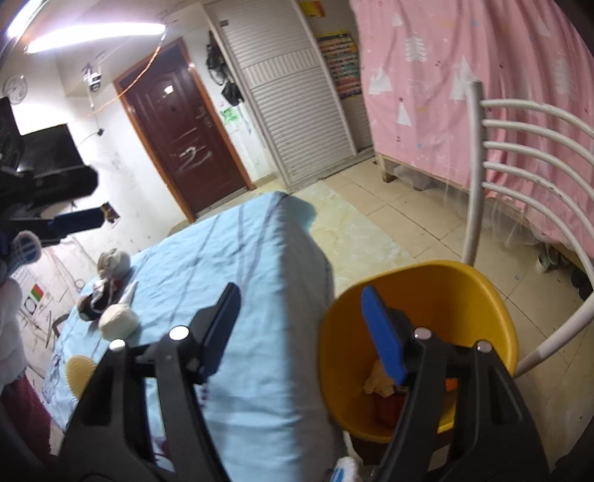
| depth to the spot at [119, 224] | 155.1cm |
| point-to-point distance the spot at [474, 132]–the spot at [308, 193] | 177.4cm |
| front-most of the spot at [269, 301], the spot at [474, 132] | The spot at [269, 301] |
